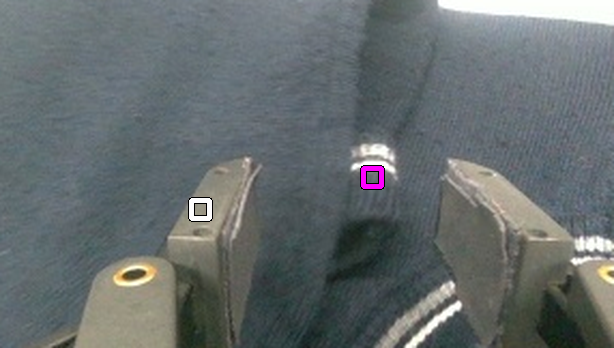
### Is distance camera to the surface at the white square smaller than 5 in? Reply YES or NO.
YES.

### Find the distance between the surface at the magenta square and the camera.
6.3 in.

